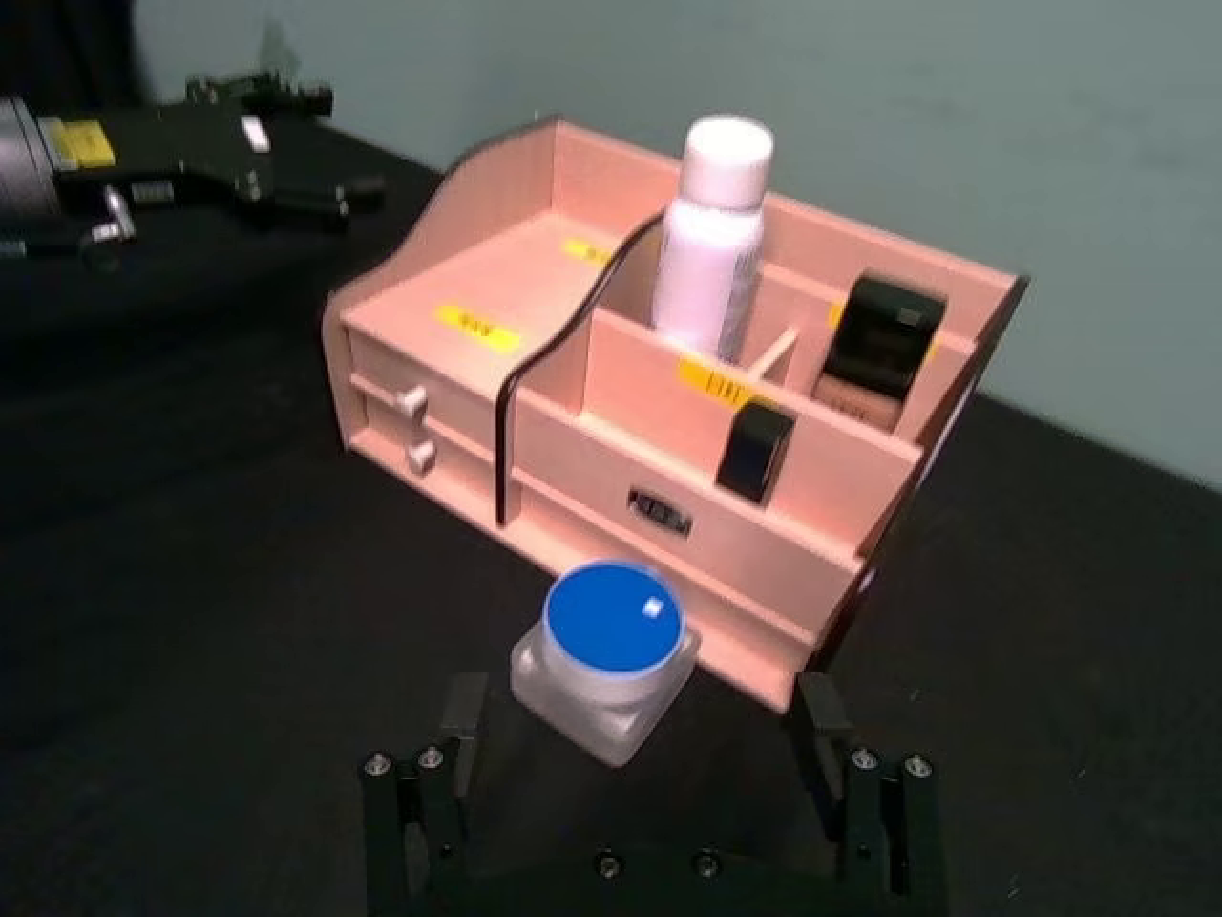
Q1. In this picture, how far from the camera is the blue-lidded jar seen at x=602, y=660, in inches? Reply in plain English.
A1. In camera coordinates, the blue-lidded jar seen at x=602, y=660 has a depth of 10.7 in.

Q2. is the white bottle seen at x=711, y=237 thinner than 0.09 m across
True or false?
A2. true

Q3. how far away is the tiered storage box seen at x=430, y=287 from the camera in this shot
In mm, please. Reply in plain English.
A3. The camera is separated from the tiered storage box seen at x=430, y=287 by 394 mm.

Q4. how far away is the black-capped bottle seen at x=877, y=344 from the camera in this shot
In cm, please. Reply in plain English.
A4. The estimated depth of the black-capped bottle seen at x=877, y=344 from the camera is 30.7 cm.

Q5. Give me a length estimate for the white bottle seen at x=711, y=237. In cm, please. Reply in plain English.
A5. Judging from the image, the white bottle seen at x=711, y=237 is about 9.8 cm long.

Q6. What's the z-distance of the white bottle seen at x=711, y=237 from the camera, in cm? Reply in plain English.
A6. From the lens, the white bottle seen at x=711, y=237 is about 30.6 cm away.

